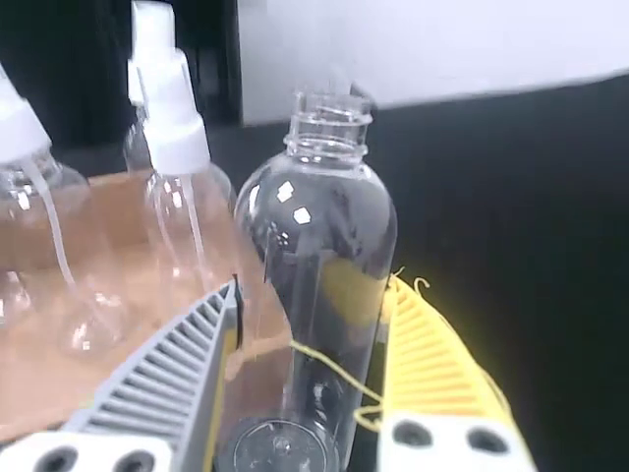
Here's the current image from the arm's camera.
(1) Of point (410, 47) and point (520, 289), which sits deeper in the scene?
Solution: point (410, 47)
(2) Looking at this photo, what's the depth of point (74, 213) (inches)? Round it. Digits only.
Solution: 8
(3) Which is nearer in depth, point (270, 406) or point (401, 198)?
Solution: point (270, 406)
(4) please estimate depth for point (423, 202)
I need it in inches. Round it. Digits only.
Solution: 16
